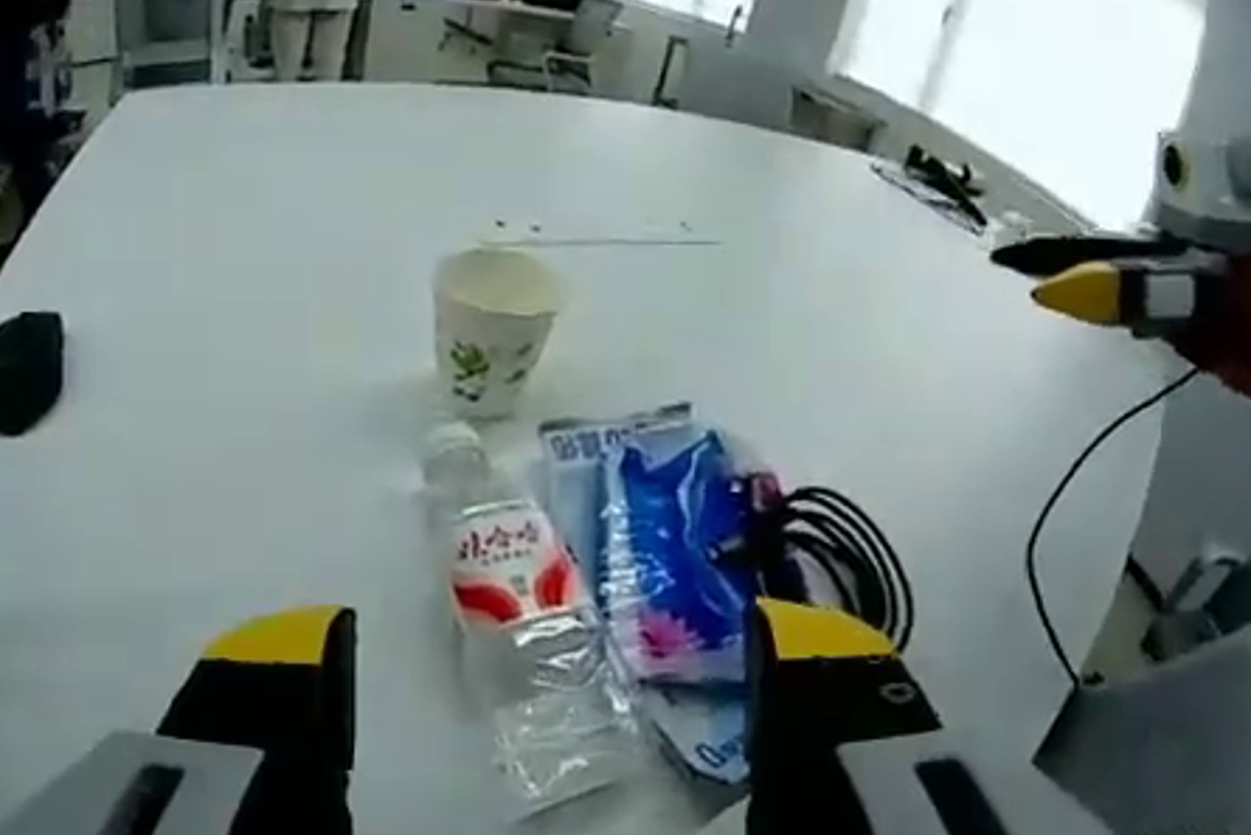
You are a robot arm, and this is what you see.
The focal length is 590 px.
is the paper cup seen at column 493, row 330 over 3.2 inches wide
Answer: No.
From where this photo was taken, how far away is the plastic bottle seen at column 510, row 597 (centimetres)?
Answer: Around 20.2 centimetres.
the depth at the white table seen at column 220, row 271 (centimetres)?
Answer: Around 40.6 centimetres.
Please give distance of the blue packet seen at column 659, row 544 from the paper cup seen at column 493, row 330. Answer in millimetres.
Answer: Around 136 millimetres.
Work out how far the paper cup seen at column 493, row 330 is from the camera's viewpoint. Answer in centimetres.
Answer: Around 30.4 centimetres.
